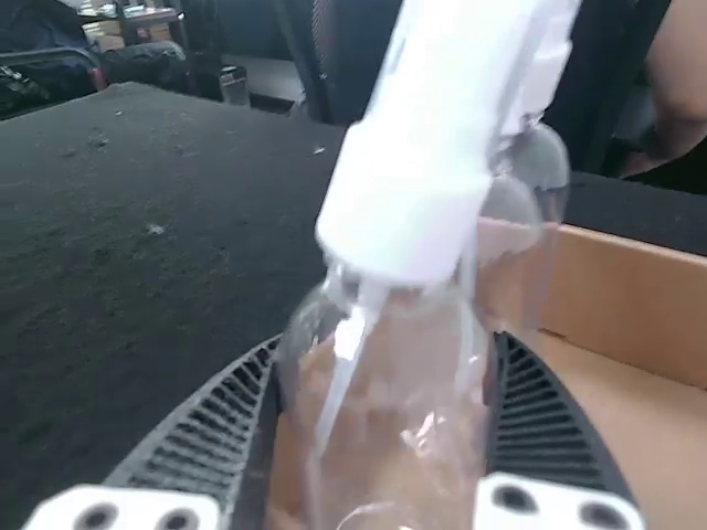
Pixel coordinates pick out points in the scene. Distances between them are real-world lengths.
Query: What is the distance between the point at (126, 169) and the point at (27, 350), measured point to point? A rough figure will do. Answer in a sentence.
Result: The distance is about 22 cm.
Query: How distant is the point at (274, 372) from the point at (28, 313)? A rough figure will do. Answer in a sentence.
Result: The distance is about 25 cm.
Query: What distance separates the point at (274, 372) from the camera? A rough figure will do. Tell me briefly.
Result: 12 cm, roughly.
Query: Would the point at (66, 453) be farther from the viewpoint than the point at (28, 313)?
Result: no
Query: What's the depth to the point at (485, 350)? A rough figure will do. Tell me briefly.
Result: 11 cm from the camera.
